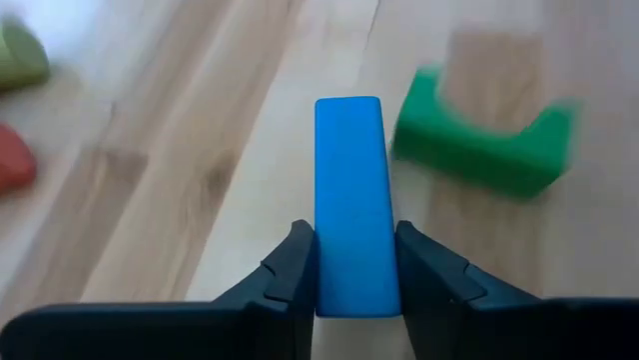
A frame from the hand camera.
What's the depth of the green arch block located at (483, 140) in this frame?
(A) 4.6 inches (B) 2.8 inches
A
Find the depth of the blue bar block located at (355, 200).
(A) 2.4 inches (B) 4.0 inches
B
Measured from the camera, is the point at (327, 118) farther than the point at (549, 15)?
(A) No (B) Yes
A
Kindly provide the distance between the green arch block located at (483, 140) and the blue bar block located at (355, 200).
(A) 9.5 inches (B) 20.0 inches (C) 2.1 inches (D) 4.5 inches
C
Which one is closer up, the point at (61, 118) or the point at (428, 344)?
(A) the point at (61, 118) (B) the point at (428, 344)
B
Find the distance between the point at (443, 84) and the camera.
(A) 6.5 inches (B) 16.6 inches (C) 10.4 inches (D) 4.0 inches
A
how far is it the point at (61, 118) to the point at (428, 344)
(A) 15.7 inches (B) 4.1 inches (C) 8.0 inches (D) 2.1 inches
C
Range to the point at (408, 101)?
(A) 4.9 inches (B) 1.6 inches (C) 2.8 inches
A
